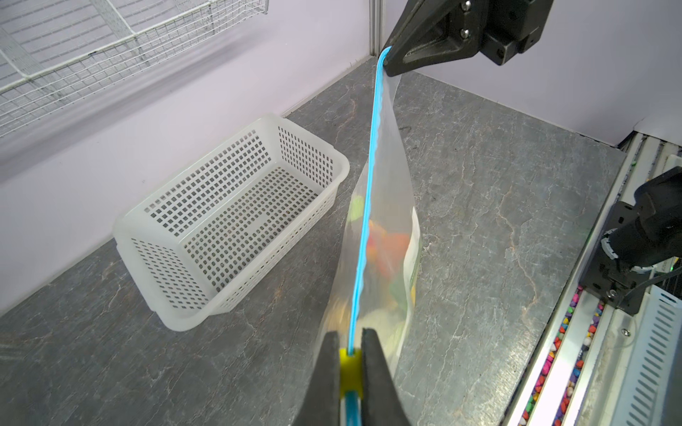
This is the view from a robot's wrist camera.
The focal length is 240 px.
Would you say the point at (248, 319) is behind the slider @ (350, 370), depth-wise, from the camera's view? Yes.
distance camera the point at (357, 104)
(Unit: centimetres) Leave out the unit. 67.7
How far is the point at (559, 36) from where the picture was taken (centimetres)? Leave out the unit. 50.8
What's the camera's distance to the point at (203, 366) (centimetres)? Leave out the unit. 37.0
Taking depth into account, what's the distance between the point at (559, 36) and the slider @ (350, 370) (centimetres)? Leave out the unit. 73.7
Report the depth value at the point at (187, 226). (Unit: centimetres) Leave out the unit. 48.7
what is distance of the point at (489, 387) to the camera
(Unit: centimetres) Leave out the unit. 32.5
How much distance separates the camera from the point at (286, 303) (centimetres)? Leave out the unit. 40.8
